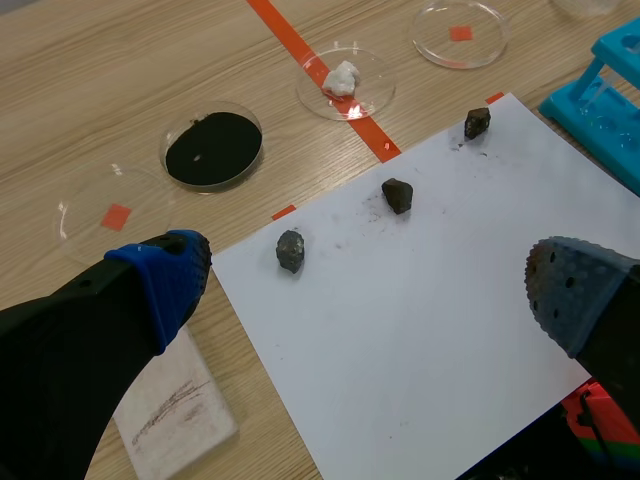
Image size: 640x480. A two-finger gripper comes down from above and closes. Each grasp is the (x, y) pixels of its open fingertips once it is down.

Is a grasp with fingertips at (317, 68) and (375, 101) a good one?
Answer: Yes

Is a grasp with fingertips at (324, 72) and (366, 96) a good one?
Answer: Yes

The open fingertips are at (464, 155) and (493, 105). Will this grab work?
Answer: Yes

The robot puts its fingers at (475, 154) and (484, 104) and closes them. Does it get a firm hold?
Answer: Yes

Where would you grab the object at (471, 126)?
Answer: [[451, 119], [497, 135]]

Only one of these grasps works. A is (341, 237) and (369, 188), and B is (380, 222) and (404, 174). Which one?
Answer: B

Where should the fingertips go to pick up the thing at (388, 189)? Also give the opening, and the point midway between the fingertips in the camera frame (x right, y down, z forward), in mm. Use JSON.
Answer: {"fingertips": [[375, 209], [418, 185]], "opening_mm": 41, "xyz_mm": [58, -39, 306]}

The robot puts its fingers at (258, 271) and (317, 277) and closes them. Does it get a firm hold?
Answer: No

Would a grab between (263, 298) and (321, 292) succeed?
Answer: No

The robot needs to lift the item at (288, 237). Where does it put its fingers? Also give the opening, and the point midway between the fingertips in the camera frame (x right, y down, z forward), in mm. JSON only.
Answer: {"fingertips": [[264, 257], [319, 254]], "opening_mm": 41, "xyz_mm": [-23, 6, 290]}

